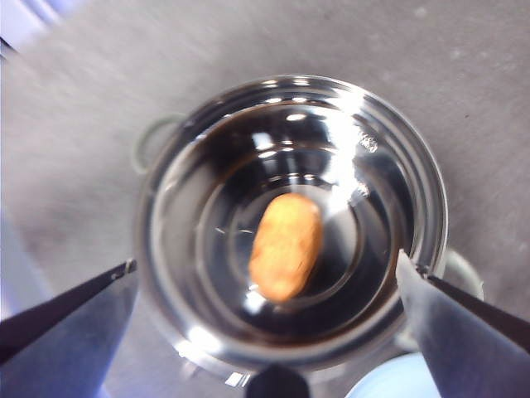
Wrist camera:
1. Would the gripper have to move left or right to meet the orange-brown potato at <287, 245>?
Right.
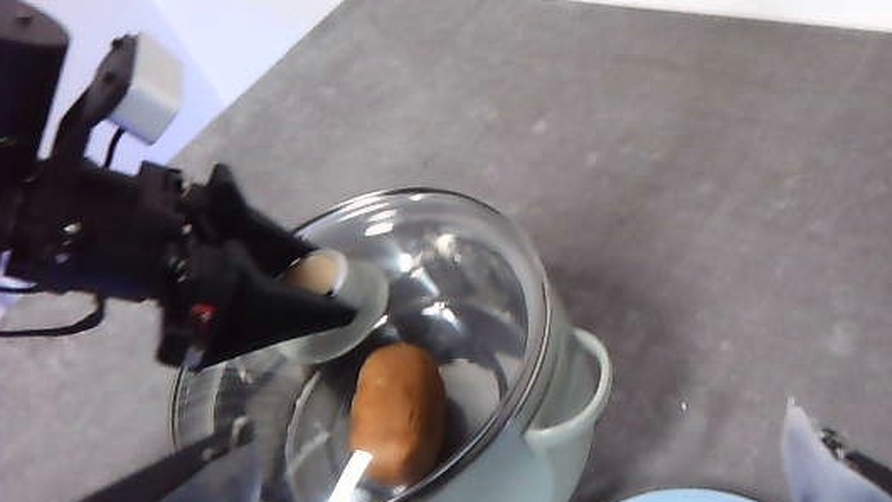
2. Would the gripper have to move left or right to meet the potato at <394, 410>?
Left.
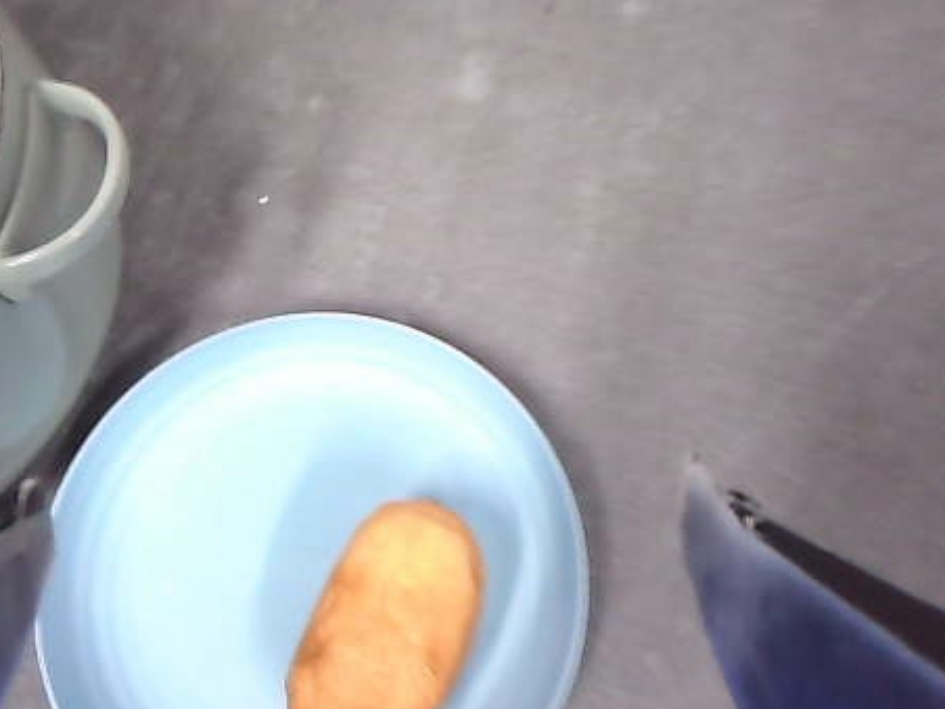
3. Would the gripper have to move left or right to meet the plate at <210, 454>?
Left.
